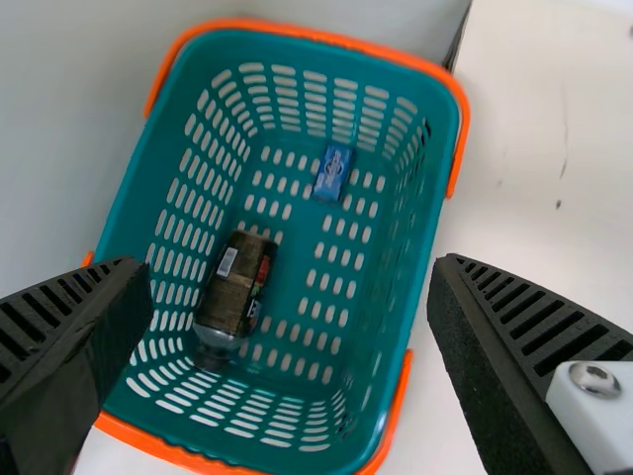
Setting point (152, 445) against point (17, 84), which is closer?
point (152, 445)

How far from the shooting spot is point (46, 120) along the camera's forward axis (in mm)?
450

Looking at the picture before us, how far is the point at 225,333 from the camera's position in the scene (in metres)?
0.424

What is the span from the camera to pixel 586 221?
0.360 m

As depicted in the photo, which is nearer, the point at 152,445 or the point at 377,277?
the point at 152,445

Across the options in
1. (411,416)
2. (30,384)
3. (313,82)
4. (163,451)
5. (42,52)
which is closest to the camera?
(30,384)

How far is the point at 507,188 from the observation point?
36.9 centimetres

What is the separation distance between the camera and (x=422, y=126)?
383mm

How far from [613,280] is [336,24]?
1.480 ft

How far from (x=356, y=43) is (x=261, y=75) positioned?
113 mm

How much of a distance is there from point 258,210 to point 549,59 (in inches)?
14.68

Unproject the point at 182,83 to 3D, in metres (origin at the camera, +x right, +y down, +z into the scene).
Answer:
(-0.121, -0.133, 0.345)

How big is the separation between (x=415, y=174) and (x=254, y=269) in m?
0.204

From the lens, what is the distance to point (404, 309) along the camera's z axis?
294 millimetres

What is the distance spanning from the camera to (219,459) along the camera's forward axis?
29.5cm

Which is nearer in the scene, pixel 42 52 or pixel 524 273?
pixel 524 273

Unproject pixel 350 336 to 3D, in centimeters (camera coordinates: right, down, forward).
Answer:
(4.1, 12.6, 46.1)

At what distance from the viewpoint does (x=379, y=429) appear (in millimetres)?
279

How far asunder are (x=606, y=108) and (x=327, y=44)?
28.4cm

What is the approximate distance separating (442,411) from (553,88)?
33.2 centimetres

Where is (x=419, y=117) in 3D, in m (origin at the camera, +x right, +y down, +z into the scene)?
(0.103, -0.114, 0.385)

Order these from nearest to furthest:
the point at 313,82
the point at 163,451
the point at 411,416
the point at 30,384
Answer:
the point at 30,384, the point at 163,451, the point at 411,416, the point at 313,82

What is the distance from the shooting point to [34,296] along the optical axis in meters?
0.088
